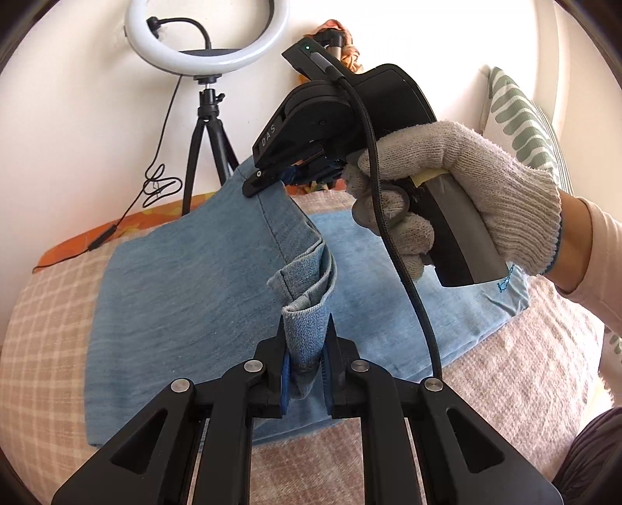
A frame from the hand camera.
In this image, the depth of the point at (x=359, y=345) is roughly 0.173 meters.
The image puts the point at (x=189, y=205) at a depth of 0.288 meters.
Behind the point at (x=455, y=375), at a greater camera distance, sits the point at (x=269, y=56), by 0.107 meters.
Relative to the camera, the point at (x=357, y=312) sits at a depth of 0.197 meters.
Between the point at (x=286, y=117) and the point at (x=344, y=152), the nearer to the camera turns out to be the point at (x=286, y=117).
